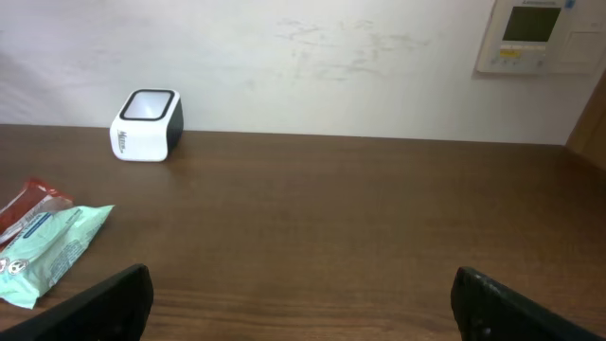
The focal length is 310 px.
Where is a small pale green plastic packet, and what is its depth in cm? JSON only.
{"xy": [47, 246], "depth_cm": 28.0}
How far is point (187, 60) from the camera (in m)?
0.57
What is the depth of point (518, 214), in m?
0.42
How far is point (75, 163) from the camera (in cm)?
49.6
